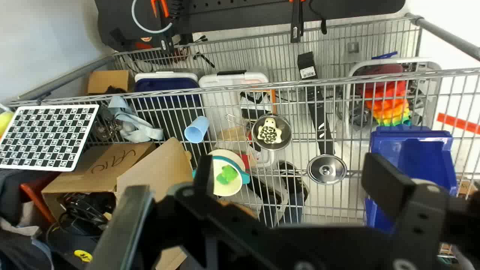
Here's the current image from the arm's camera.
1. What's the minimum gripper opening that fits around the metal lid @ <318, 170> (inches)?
3.8
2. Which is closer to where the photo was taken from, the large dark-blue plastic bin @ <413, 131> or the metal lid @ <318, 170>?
large dark-blue plastic bin
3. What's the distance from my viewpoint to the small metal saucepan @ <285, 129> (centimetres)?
65.3
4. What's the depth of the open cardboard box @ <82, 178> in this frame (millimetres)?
714
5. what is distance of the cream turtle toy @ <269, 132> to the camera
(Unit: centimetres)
66.3
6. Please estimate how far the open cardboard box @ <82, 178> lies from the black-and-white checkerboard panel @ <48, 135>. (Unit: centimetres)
18.4
